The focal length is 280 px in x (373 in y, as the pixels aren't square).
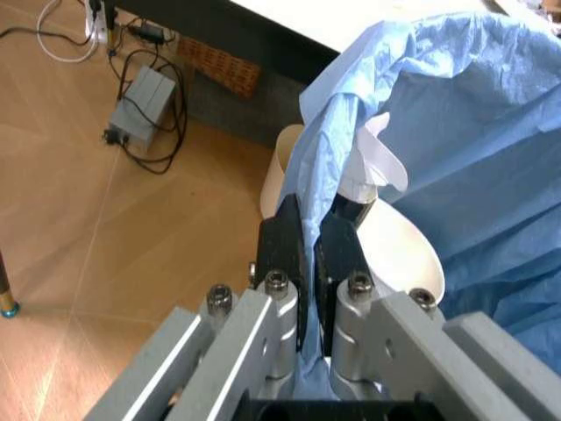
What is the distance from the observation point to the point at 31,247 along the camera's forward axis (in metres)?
0.755

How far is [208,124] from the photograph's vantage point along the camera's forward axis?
44.64 inches

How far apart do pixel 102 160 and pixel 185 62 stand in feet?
1.554

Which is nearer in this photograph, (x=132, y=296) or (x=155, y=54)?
(x=132, y=296)

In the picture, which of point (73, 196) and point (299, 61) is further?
point (73, 196)

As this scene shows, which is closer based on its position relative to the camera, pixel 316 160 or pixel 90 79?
pixel 316 160

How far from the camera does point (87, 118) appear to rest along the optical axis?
3.128ft

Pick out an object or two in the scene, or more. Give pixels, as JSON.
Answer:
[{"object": "ruffled light blue bag", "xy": [473, 132]}]

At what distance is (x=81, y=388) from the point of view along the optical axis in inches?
26.86

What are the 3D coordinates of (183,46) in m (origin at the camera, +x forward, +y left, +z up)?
(0.978, 0.326, 0.428)

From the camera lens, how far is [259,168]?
1.141m

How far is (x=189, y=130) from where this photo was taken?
1.091 metres

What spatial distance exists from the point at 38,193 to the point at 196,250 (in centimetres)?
46.1

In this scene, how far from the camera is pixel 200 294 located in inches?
34.24

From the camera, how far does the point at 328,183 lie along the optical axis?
117 millimetres

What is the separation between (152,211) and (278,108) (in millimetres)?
565

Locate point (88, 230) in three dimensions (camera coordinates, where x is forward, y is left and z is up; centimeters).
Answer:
(82.3, 55.3, -3.9)

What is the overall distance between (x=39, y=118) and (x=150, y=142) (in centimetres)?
32.8
